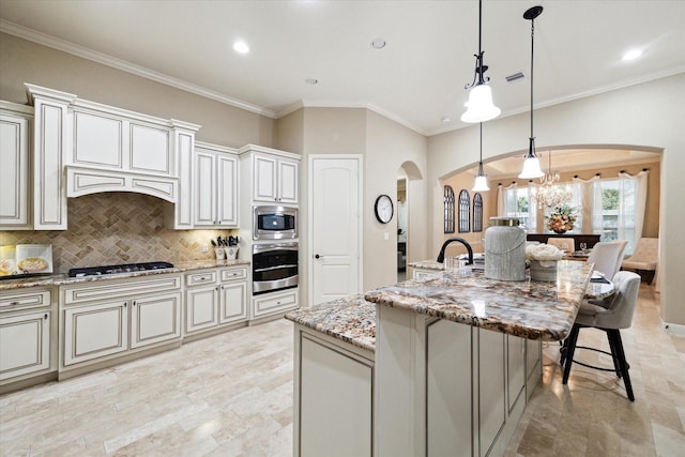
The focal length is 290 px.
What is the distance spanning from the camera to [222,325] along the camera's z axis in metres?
3.63

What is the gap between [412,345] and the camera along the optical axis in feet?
3.40

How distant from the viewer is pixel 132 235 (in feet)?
11.2

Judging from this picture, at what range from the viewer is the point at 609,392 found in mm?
2350

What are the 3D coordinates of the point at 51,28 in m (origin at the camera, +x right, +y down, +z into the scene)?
(-2.75, -1.89, 2.78)

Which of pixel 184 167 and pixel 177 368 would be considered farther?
pixel 184 167

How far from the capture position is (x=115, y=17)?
2.63 metres

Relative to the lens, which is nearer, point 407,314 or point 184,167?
point 407,314

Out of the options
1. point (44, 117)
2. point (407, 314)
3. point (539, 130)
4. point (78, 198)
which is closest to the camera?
point (407, 314)

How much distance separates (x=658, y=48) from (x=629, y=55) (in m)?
0.23

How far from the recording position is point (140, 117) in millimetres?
3090

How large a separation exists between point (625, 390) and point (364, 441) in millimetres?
2525

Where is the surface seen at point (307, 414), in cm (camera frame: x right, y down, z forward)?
(-16, 88, 138)

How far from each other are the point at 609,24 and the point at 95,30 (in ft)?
15.8

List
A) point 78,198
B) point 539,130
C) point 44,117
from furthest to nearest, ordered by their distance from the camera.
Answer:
1. point 539,130
2. point 78,198
3. point 44,117

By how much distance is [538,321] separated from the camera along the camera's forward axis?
2.64 ft

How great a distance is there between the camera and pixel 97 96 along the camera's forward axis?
3.22m

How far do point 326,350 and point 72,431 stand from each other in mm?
1994

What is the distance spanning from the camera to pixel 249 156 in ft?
12.7

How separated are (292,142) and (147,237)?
2.36 metres

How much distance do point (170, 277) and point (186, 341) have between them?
0.81m

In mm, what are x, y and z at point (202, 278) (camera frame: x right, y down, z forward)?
(-1637, 590, 3439)

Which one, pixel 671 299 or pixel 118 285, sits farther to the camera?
pixel 671 299
